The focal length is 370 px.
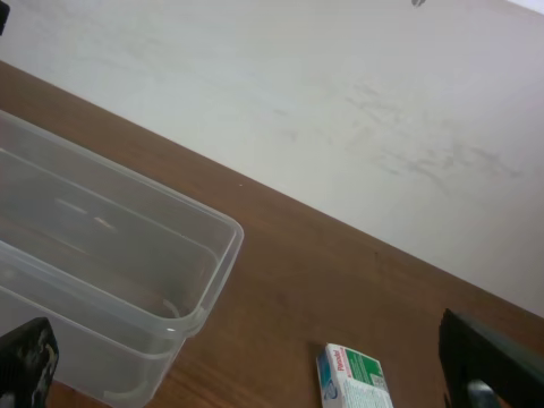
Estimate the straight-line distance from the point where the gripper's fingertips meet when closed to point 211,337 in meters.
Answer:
0.239

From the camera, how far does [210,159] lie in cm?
64.3

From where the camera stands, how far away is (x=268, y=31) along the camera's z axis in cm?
55.4

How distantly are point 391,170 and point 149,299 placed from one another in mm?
439

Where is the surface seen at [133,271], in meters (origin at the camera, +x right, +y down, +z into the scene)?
(-0.129, 0.062, 0.328)

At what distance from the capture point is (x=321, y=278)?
0.472 meters

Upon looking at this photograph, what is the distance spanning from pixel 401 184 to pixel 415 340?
0.850ft

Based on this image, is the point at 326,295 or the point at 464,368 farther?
the point at 326,295

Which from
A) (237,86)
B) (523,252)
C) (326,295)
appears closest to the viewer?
(326,295)

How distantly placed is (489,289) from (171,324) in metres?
0.651

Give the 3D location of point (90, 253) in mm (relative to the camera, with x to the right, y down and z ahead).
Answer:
(-171, 46, 329)

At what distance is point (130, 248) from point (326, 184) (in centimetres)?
38.9

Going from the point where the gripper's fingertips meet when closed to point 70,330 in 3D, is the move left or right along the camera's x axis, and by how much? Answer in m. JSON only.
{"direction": "left", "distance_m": 0.104}

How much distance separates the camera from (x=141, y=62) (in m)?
0.602

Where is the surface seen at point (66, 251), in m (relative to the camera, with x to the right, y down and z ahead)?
(-0.191, 0.044, 0.322)

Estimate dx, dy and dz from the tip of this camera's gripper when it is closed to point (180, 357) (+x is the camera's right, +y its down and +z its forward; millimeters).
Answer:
(-62, 87, 189)

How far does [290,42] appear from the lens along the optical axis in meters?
0.555

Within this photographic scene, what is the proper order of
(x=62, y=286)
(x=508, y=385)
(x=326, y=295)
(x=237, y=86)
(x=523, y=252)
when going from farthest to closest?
(x=523, y=252)
(x=237, y=86)
(x=326, y=295)
(x=62, y=286)
(x=508, y=385)

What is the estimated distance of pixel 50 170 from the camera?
0.297 metres

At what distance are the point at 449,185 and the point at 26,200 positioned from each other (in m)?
0.583

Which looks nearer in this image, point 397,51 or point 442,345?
point 442,345

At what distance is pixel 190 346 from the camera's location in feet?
0.976

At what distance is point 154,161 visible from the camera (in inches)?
21.64

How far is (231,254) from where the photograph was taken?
250 millimetres

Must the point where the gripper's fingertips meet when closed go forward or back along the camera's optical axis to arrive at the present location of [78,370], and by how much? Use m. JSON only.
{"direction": "forward", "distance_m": 0.124}

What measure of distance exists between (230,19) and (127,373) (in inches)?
20.35
